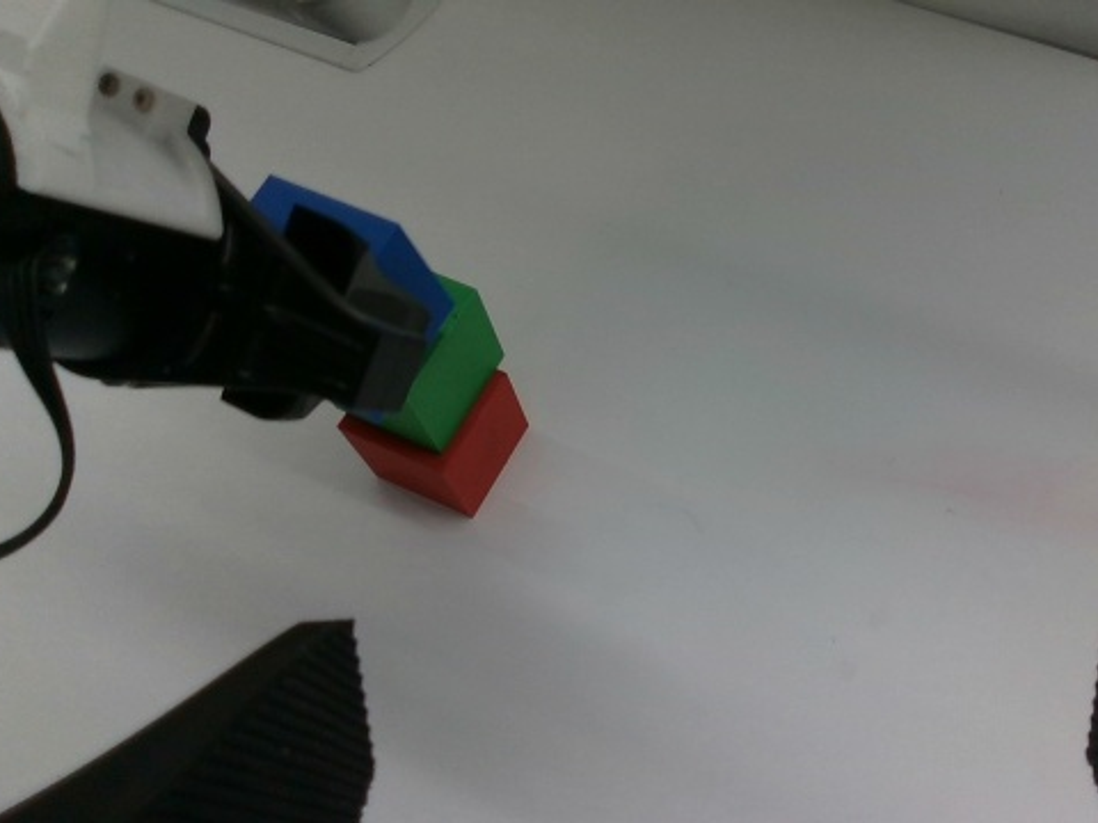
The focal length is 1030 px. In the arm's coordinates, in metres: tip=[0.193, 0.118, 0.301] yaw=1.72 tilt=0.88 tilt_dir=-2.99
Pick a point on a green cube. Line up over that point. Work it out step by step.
Green cube: at (449, 364)
Going straight down, the gripper lands: below the image
Gap right in the image ≈ -0.102 m
Gap up in the image ≈ 0.186 m
Image right, in the arm's axes = (cos(yaw), sin(yaw)) = (cos(1.72), sin(1.72)) = (-0.149, 0.989)
Image up, in the arm's axes = (-sin(yaw), cos(yaw)) = (-0.989, -0.149)
Move = gap right × image right + gap up × image up = -0.102 × (-0.149, 0.989) + 0.186 × (-0.989, -0.149) = (-0.169, -0.129) m
Goal = tip + move = (0.193, 0.118) + (-0.169, -0.129) = (0.024, -0.011) m
Distance to move = √((-0.169)² + (-0.129)²) = 0.213 m
Already lined up (within 0.02 m)? 0.213 ≥ 0.02, so no
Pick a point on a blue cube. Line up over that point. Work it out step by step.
Blue cube: at (394, 248)
Going straight down, the gripper lands: below the image
Gap right in the image ≈ -0.106 m
Gap up in the image ≈ 0.186 m
Image right, in the arm's axes = (cos(yaw), sin(yaw)) = (cos(1.72), sin(1.72)) = (-0.149, 0.989)
Image up, in the arm's axes = (-sin(yaw), cos(yaw)) = (-0.989, -0.149)
Move = gap right × image right + gap up × image up = -0.106 × (-0.149, 0.989) + 0.186 × (-0.989, -0.149) = (-0.168, -0.133) m
Goal = tip + move = (0.193, 0.118) + (-0.168, -0.133) = (0.025, -0.015) m
Distance to move = √((-0.168)² + (-0.133)²) = 0.214 m
Already lined up (within 0.02 m)? 0.214 ≥ 0.02, so no
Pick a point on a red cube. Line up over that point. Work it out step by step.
Red cube: at (442, 446)
Going straight down, the gripper lands: below the image
Gap right in the image ≈ -0.110 m
Gap up in the image ≈ 0.168 m
Image right, in the arm's axes = (cos(yaw), sin(yaw)) = (cos(1.72), sin(1.72)) = (-0.149, 0.989)
Image up, in the arm's axes = (-sin(yaw), cos(yaw)) = (-0.989, -0.149)
Move = gap right × image right + gap up × image up = -0.110 × (-0.149, 0.989) + 0.168 × (-0.989, -0.149) = (-0.150, -0.134) m
Goal = tip + move = (0.193, 0.118) + (-0.150, -0.134) = (0.043, -0.016) m
Distance to move = √((-0.150)² + (-0.134)²) = 0.201 m
Already lined up (within 0.02 m)? 0.201 ≥ 0.02, so no
